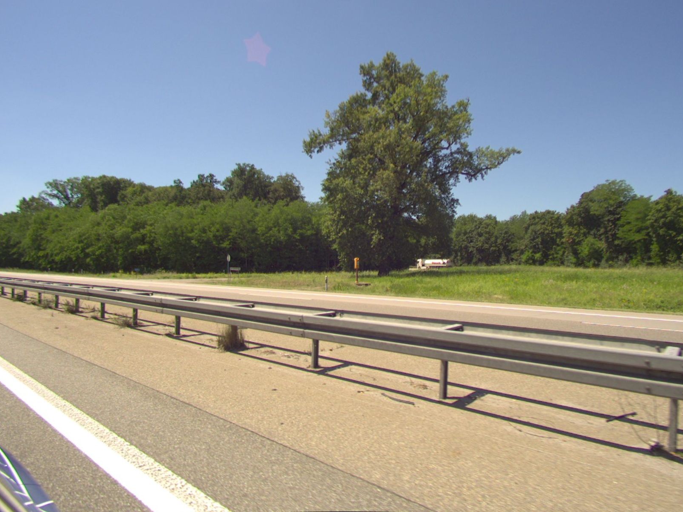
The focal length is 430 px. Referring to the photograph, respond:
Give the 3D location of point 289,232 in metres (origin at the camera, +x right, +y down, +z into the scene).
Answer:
(-9.75, -4.34, 80.14)

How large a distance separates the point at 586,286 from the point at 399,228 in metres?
19.4

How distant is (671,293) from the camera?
2226cm

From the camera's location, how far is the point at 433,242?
4769cm

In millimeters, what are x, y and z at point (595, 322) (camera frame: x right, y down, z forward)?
(7587, 1939, 12603)

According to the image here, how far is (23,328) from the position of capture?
972cm

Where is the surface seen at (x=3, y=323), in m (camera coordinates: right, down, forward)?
(-8.24, 1.59, 10.53)

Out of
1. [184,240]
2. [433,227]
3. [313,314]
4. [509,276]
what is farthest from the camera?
[184,240]

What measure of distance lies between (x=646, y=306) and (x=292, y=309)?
17.6 metres

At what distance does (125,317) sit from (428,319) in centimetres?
850

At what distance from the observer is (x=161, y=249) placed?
79380mm

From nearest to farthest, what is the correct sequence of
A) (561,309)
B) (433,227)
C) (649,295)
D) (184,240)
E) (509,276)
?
(561,309) → (649,295) → (509,276) → (433,227) → (184,240)

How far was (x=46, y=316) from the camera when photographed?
11794 millimetres

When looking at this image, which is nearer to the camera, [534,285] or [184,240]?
[534,285]

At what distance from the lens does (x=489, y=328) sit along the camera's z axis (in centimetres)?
1077

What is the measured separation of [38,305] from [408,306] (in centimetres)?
1386

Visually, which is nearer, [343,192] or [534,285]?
[534,285]

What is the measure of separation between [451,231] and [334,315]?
32625mm

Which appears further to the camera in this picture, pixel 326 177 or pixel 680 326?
pixel 326 177

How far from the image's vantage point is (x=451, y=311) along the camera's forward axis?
1607 centimetres

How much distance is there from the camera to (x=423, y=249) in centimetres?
5011

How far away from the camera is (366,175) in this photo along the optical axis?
40.3 m

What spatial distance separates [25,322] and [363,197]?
3771 cm
